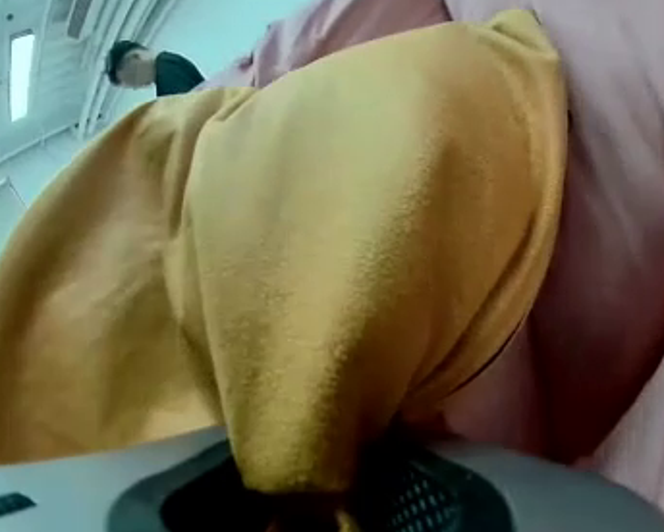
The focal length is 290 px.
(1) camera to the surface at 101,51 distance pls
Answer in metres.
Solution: about 1.97 m
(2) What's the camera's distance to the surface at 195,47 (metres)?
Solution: about 2.16 m
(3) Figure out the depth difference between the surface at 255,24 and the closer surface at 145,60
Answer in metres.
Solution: about 0.79 m
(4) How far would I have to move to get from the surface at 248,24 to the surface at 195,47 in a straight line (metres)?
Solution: about 0.63 m
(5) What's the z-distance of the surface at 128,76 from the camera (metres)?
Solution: about 1.10 m
